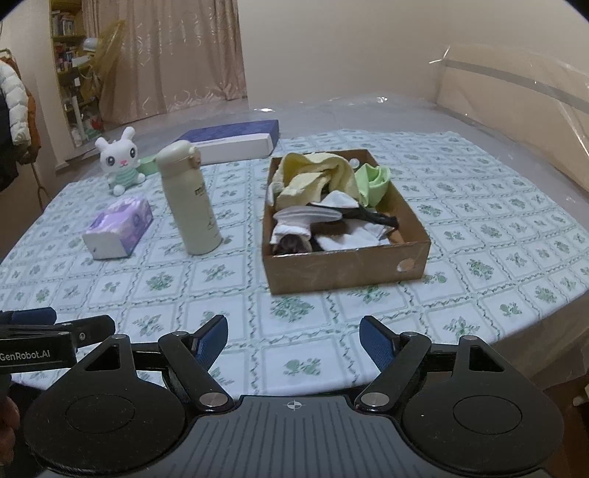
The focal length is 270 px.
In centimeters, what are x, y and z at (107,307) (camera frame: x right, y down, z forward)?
(-29.2, 8.3, 35.5)

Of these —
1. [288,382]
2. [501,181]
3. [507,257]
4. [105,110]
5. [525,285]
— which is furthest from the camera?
[105,110]

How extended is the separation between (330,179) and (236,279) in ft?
0.747

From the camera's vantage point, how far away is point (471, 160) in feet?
2.291

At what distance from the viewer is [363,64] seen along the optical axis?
128.2 cm

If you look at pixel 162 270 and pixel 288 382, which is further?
pixel 162 270

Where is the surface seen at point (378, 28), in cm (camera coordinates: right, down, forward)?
(48.9, -130.7, 113.1)

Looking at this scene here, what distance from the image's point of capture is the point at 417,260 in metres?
0.327

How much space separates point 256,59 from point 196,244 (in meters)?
1.320

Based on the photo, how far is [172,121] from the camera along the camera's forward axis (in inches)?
58.83

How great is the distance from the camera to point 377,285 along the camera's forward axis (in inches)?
13.84

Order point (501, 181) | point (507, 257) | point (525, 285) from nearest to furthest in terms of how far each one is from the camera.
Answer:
point (525, 285) < point (507, 257) < point (501, 181)

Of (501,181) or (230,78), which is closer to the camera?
(501,181)

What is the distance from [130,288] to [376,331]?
0.408 meters

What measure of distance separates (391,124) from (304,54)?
72.1 cm

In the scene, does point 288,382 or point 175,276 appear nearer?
point 288,382

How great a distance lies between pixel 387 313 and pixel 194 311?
247mm

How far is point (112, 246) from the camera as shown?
431mm

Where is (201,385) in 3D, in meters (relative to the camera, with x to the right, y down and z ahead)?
(-0.024, 0.033, 0.062)

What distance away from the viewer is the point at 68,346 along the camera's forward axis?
0.116m

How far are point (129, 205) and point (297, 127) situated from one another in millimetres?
707

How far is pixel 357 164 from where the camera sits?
581 mm

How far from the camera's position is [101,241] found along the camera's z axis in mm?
423
